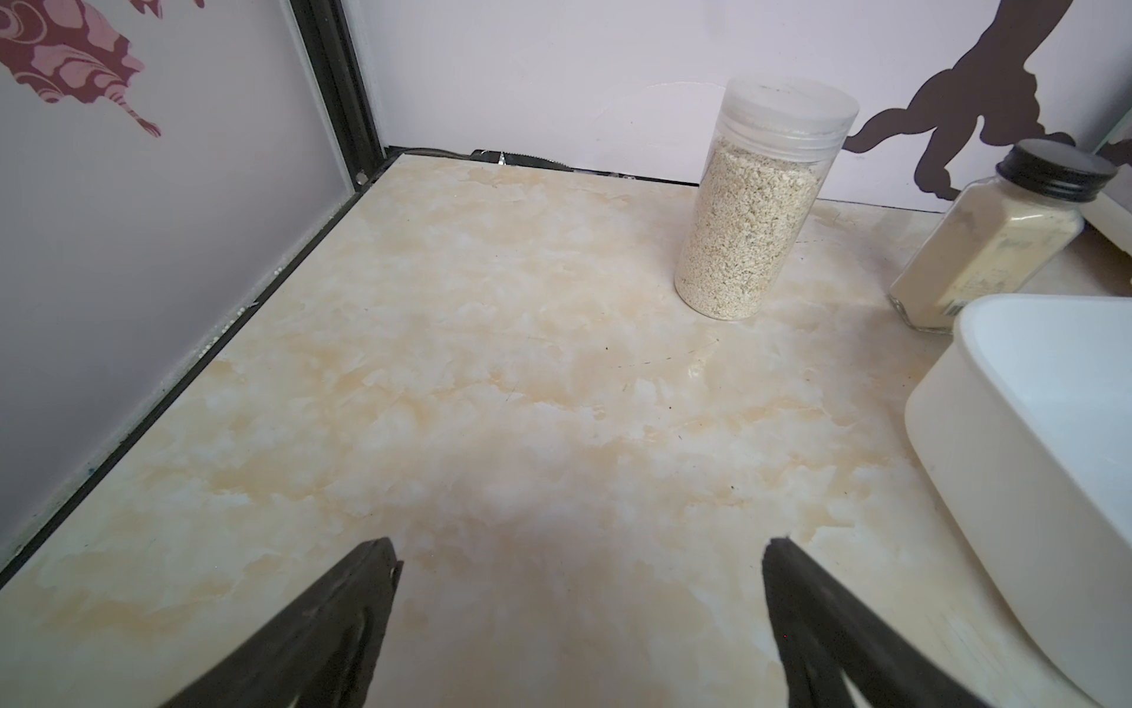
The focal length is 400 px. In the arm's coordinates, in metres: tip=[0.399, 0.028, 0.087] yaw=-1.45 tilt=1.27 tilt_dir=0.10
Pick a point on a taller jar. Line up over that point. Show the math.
Taller jar: pixel (784, 124)
Spot straight below the gripper: (559, 639)
Error right in the image ≈ 0.101 m
Error up in the image ≈ 0.168 m
Image right, in the arm's axes = (cos(yaw), sin(yaw)) = (cos(-1.45), sin(-1.45)) = (0.121, -0.993)
Image up, in the arm's axes = (-sin(yaw), cos(yaw)) = (0.993, 0.121)
Move = error right * image right + error up * image up = 0.101 * (0.121, -0.993) + 0.168 * (0.993, 0.121) = (0.179, -0.080) m
Goal = tip + move = (0.399, 0.028) + (0.179, -0.080) = (0.578, -0.052) m
Distance to move = sqrt(0.179^2 + (-0.080)^2) = 0.196 m
Lined up before moving (within 0.02 m)? 0.196 >= 0.02, so no
